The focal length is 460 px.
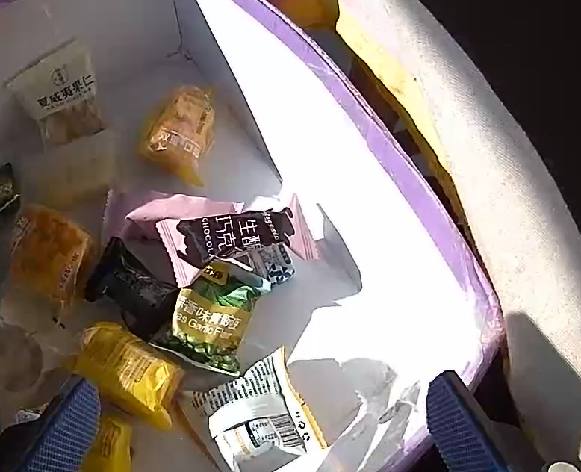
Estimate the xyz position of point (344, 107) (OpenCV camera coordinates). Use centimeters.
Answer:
(2.5, -5.7, 20.0)

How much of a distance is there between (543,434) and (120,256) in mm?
231

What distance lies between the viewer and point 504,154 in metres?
0.10

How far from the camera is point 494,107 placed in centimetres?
9.4

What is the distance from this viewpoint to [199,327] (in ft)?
0.81

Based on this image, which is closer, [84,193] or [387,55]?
[387,55]

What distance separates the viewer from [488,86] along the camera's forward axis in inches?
3.68

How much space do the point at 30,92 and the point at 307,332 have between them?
0.25 metres

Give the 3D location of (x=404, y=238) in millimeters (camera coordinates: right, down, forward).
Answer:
(51, 1, 201)

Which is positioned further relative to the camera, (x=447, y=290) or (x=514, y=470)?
(x=447, y=290)

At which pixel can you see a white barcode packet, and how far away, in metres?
(254, 420), 0.229 metres

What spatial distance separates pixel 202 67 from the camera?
0.33m

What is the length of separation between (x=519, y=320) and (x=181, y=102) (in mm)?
244

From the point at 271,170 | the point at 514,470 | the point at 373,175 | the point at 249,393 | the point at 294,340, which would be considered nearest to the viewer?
the point at 514,470

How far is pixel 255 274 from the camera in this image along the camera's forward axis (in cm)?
26.0

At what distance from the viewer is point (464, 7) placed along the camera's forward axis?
0.09 metres

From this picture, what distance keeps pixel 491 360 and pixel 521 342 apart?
4.3cm

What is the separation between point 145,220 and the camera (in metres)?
0.27

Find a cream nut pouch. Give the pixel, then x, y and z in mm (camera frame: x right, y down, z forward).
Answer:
(58, 92), at (-166, -105, 291)
